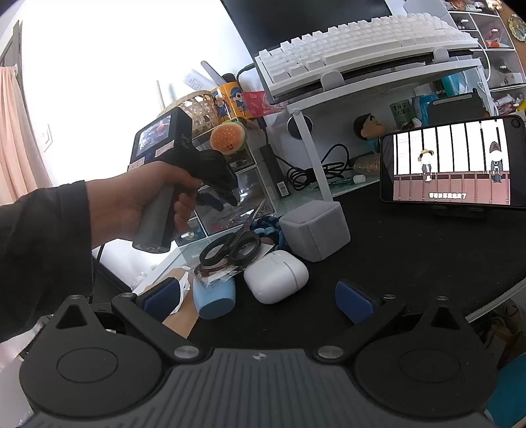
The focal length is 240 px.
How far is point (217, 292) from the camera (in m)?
0.193
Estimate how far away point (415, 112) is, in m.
0.372
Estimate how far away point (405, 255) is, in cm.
16.4
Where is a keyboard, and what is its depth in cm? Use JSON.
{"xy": [362, 43], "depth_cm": 24.0}
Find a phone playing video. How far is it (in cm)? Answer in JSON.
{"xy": [463, 162], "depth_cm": 15.1}
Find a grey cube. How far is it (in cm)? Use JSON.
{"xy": [315, 229], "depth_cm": 20.6}
